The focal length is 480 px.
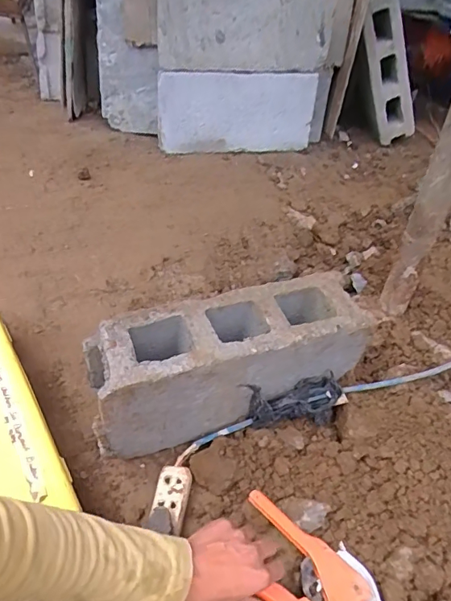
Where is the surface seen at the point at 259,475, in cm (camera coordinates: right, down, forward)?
(4.7, 24.5, 66.4)

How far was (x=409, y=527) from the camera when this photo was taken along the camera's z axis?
604 mm

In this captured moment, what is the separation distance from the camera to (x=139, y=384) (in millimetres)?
573

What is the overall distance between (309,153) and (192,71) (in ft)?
1.28

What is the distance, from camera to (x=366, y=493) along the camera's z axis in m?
0.65

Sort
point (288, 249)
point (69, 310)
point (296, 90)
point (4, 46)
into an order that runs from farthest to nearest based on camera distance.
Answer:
point (4, 46), point (296, 90), point (288, 249), point (69, 310)

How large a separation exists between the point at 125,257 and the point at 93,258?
2.46 inches

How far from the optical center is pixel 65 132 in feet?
4.40

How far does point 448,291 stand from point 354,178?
497 millimetres

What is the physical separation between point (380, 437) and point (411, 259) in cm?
28.2

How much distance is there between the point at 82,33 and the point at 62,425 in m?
1.17

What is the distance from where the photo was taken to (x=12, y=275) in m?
0.91

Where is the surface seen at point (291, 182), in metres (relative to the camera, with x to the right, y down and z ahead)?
(0.169, -0.305, 1.270)

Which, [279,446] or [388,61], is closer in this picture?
[279,446]

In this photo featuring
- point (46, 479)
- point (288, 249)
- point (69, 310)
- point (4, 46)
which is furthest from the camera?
point (4, 46)

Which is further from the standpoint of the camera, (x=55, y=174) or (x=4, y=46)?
(x=4, y=46)

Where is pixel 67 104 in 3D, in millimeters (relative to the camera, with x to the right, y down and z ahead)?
(-465, -574, 1429)

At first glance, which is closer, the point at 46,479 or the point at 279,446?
the point at 46,479

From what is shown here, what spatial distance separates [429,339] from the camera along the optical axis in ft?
2.64

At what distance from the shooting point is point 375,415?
0.69 m

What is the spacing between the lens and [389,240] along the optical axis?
3.436 ft

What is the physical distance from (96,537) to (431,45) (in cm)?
158.8

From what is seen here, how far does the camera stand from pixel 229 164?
4.272ft
